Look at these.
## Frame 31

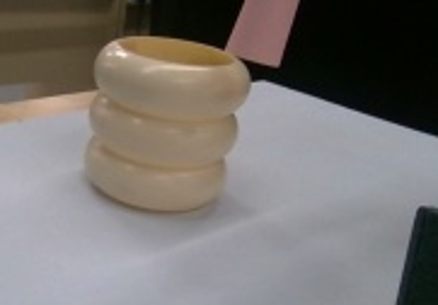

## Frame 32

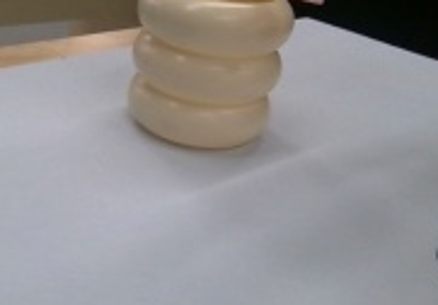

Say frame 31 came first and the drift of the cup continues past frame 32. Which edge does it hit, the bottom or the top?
The top.

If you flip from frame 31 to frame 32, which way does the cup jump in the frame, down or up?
Up.

